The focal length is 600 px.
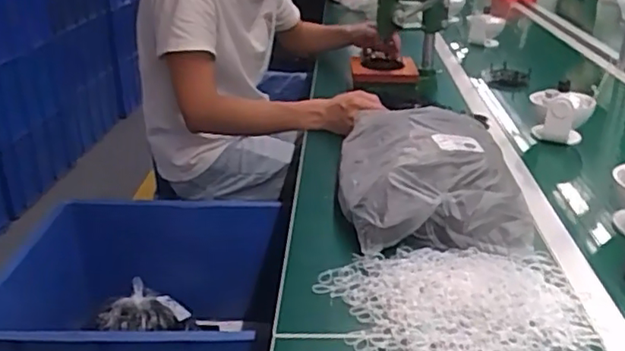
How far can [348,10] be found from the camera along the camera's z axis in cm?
251.5

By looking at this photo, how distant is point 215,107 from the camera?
1.273 metres

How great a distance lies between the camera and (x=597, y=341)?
623mm

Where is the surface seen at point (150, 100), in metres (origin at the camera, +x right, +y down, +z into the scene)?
(-0.365, -0.171, 1.399)

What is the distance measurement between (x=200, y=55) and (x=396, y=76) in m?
0.461

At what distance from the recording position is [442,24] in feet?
4.524

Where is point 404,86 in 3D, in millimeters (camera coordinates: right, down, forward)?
(216, -211, 1407)

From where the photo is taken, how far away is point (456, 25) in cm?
235.1

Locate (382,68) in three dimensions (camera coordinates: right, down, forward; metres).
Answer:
(0.169, -0.258, 1.443)

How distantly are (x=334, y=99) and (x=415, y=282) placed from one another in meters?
0.572

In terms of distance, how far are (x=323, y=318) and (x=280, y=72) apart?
163.4cm

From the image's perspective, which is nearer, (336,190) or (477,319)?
(477,319)

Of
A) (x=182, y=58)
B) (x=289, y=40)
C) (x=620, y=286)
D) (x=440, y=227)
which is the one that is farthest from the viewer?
(x=289, y=40)

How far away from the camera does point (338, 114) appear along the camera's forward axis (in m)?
1.162

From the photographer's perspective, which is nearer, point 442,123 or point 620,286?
point 620,286

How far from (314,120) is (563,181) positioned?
50.2cm

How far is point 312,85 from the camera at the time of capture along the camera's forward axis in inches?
83.20

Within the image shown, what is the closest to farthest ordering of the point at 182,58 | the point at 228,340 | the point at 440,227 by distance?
the point at 440,227 < the point at 228,340 < the point at 182,58

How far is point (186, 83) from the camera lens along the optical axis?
50.43 inches

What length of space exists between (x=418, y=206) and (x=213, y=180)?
772 millimetres

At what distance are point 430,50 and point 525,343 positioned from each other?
0.987m

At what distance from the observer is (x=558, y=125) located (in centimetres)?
111.0

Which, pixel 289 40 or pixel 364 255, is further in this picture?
pixel 289 40
